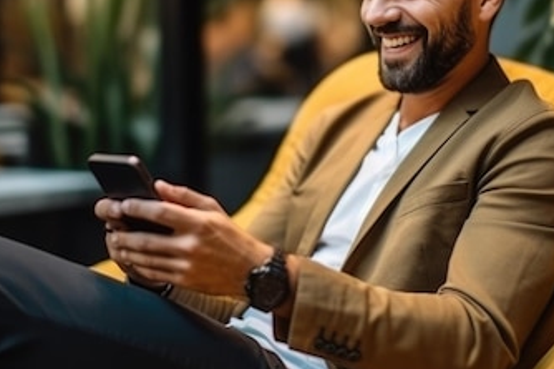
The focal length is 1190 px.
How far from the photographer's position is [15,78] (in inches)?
151

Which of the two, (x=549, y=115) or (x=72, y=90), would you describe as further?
(x=72, y=90)

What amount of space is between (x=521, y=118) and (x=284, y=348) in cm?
49

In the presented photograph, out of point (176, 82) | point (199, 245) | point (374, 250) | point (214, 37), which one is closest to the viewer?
point (199, 245)

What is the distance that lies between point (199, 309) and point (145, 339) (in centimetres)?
46

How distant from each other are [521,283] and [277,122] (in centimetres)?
308

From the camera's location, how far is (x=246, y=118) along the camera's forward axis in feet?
14.5

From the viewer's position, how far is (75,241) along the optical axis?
3409 mm

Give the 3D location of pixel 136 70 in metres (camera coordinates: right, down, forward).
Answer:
(-0.44, -0.36, 3.76)

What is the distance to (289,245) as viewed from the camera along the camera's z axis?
2.07m

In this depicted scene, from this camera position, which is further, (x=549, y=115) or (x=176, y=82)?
(x=176, y=82)

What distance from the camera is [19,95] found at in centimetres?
381

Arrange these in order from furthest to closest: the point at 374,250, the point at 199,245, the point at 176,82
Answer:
the point at 176,82
the point at 374,250
the point at 199,245

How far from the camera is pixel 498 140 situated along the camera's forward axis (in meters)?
1.75

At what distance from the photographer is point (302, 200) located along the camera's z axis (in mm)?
2063

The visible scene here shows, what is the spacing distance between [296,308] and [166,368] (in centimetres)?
19

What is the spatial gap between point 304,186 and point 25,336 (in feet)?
2.35

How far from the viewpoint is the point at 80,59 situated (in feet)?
12.7

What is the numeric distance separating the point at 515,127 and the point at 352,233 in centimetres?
34

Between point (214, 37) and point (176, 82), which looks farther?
point (214, 37)

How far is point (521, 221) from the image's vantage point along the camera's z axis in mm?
1649

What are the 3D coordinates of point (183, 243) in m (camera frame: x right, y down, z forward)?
(-0.12, 0.07, 1.50)

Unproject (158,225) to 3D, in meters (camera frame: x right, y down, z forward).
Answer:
(-0.15, 0.05, 1.53)
